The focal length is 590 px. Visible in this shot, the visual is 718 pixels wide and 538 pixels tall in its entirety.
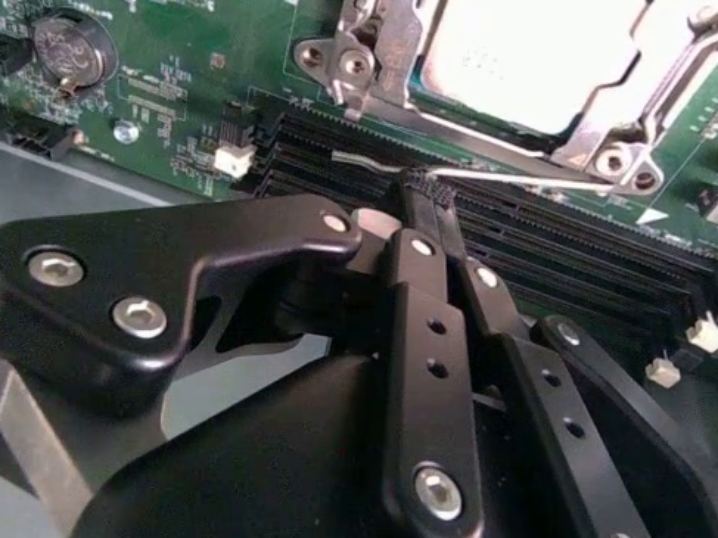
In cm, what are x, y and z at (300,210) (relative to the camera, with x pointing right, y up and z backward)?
(-1.1, 1.1, -11.1)

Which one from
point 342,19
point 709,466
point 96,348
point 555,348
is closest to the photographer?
point 96,348

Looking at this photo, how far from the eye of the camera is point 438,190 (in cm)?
14.8

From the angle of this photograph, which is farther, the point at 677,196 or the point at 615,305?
the point at 615,305

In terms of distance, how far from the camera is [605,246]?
0.168 meters

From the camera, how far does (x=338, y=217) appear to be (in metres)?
0.115

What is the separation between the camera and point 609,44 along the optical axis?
12.5cm

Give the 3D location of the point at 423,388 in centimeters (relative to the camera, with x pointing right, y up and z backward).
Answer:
(0.9, -1.6, -7.8)

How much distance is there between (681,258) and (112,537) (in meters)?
0.161

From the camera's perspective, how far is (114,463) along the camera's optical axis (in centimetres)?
6.5

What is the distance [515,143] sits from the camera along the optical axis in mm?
149

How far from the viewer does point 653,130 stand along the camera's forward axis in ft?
0.452

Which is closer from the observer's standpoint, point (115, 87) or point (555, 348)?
point (555, 348)

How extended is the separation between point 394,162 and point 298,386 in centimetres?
9.8

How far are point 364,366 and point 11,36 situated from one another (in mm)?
154

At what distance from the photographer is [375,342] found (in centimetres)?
9.5

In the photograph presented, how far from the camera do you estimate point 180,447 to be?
0.216ft

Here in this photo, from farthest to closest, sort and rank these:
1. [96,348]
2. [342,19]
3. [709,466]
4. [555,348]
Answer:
[342,19], [555,348], [709,466], [96,348]

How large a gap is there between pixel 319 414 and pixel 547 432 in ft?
0.104

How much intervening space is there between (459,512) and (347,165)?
0.397ft

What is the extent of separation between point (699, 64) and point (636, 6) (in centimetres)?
2.2

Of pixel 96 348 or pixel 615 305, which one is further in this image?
pixel 615 305

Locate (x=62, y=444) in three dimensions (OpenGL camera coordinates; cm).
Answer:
(-3.3, -1.9, -6.5)
